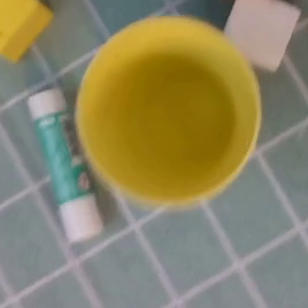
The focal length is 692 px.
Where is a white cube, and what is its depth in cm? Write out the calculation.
Pixel: (261, 27)
Opposite edges: (229, 17), (289, 41)
Apparent span = √((289 - 229)² + (41 - 17)²) = 65 px
Physical span ≈ 3.3 cm
Depth = focal length × physical span / apparent span = 692 × 3.3 / 65 = 35.1 cm
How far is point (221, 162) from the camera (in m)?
0.335
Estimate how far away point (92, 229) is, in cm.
37.4
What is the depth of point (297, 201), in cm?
38.1
